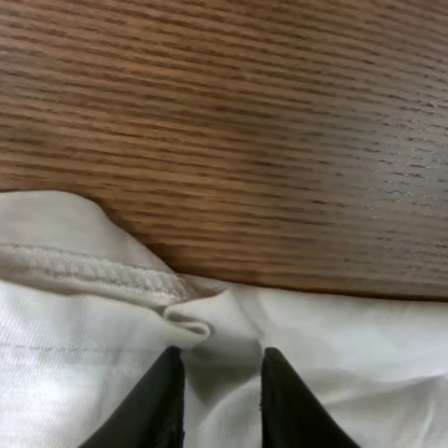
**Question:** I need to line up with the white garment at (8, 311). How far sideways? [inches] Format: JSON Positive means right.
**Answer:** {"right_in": -1.9}

